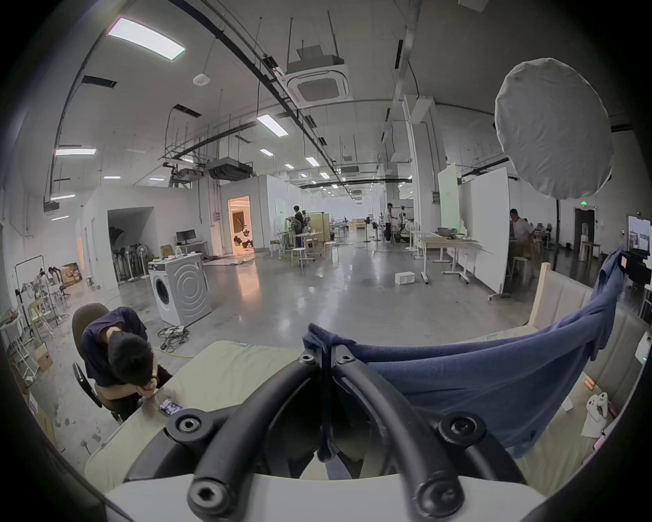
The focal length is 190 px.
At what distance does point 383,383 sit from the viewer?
6.6cm

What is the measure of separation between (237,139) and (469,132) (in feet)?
28.218

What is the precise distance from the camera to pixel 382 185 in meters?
6.719

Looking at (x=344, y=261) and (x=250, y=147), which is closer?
(x=344, y=261)

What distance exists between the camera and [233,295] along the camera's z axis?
10.227 ft

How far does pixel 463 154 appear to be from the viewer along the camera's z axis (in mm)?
5134

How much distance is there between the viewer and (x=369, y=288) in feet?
10.169

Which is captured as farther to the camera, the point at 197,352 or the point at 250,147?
the point at 250,147

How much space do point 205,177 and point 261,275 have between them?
503.3 centimetres

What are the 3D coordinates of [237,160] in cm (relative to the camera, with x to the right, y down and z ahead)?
(-310.3, -351.7, 570.1)

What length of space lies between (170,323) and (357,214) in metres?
6.567

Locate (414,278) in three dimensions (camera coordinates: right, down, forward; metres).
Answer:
(1.512, 0.292, 3.096)

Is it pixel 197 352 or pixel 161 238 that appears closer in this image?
pixel 197 352

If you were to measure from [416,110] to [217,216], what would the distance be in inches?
290.22

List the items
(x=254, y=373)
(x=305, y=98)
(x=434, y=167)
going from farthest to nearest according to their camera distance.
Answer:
(x=434, y=167) > (x=305, y=98) > (x=254, y=373)

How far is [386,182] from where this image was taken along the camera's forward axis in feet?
21.730

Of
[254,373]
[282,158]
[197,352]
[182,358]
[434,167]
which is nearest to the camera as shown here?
[254,373]

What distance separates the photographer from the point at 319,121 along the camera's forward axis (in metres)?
5.781

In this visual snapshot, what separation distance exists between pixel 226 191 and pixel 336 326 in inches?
282.37

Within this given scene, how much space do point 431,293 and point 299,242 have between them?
13.790 ft

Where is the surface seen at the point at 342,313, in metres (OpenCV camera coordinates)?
(0.198, 0.643, 2.364)

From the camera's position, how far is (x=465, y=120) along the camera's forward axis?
4.608m

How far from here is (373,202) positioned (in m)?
6.872
